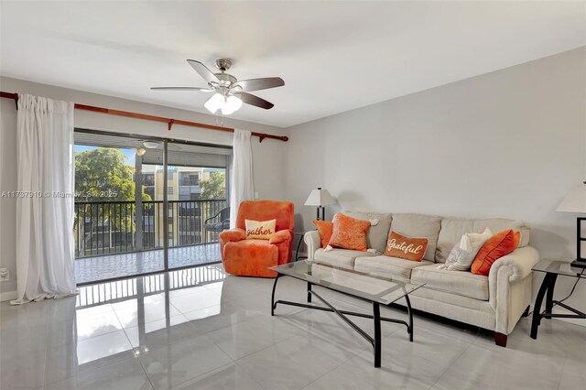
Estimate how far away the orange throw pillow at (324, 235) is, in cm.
387.7
